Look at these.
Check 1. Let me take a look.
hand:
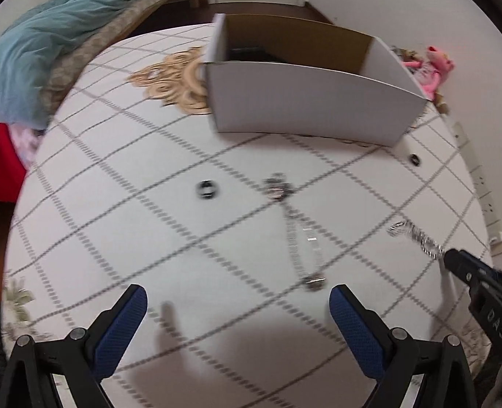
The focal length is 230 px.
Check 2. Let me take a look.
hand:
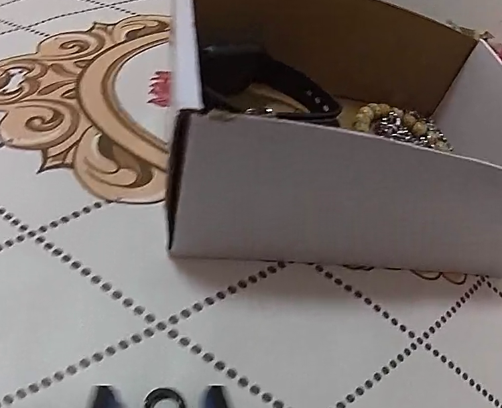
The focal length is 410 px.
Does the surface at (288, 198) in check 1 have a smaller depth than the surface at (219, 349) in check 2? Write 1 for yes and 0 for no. 0
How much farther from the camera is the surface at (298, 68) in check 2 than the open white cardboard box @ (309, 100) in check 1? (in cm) 7 centimeters
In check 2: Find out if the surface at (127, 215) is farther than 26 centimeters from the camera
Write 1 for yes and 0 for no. 0
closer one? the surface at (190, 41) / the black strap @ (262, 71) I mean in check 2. the surface at (190, 41)
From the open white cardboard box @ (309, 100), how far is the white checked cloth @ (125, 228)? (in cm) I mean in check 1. 16 centimeters
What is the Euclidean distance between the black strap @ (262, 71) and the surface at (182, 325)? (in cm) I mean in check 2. 14 centimeters
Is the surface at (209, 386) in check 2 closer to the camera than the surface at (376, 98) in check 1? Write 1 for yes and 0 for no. 1
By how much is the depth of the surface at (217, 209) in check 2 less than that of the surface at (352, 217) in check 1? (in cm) 3 centimeters
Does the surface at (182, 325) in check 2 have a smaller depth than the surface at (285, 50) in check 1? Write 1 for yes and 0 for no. 1
